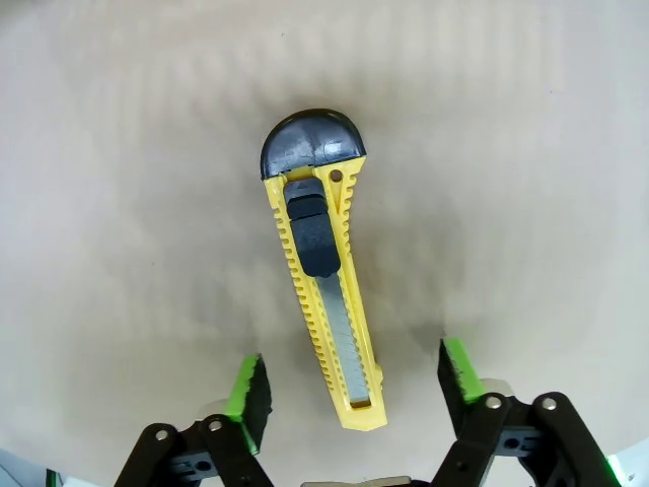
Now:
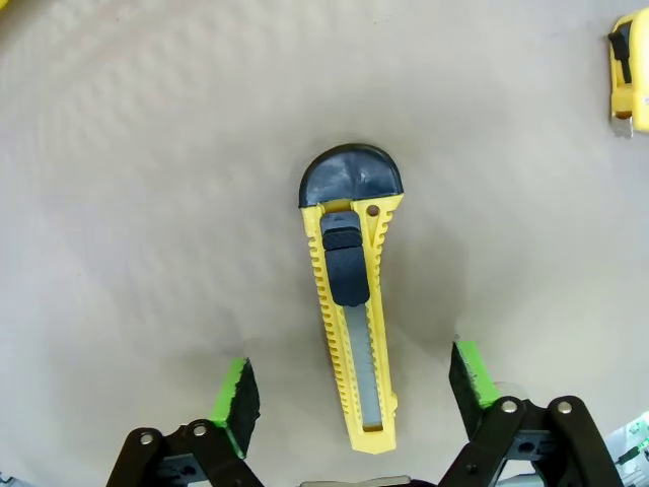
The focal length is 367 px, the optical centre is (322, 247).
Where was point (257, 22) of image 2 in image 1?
[447, 55]
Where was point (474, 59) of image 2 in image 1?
[606, 155]
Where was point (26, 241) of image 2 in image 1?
[77, 210]
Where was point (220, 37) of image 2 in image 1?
[406, 54]
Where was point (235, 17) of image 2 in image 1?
[426, 40]
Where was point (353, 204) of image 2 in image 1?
moved
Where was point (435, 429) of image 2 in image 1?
hidden
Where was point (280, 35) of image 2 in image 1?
[467, 77]
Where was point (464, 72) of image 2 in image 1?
[597, 164]
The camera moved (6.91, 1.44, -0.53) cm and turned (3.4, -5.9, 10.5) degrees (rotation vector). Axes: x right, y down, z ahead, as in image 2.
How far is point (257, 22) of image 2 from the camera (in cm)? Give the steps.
Match in image 1: (447, 55)
Lens distortion: too large to triangulate
Estimated depth ≈ 12.0 cm
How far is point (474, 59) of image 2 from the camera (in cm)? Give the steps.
Match in image 1: (606, 155)
Lens distortion: too large to triangulate
Estimated depth ≈ 11.6 cm
